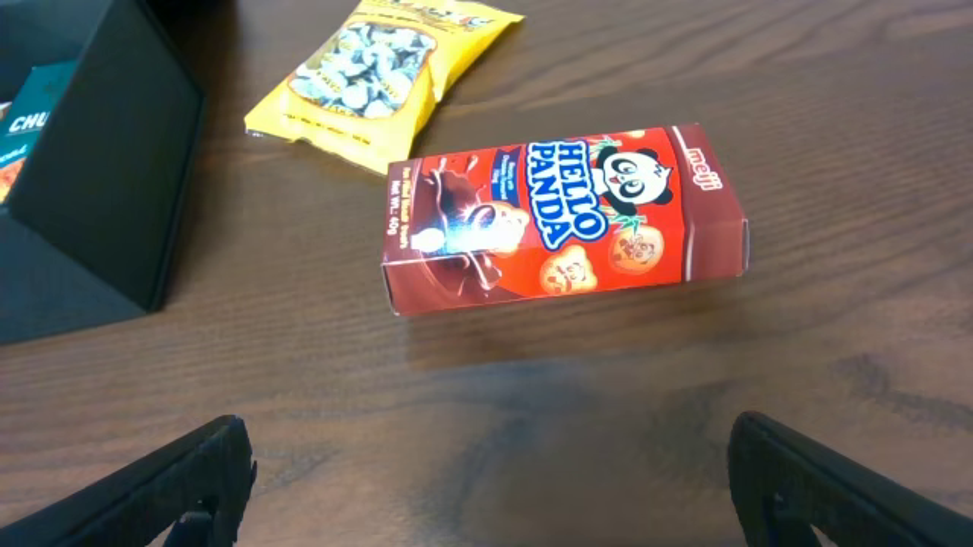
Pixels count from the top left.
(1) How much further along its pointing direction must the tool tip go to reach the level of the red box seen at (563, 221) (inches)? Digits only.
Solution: 4.4
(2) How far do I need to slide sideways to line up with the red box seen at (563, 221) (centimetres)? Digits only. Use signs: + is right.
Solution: +3.1
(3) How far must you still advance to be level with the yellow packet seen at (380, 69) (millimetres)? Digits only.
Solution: 242
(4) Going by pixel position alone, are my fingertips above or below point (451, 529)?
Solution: above
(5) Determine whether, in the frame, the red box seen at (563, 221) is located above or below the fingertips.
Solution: above
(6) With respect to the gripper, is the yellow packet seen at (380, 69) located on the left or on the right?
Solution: left
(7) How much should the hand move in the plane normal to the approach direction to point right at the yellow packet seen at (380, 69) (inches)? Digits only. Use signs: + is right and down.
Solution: -2.4, -2.3
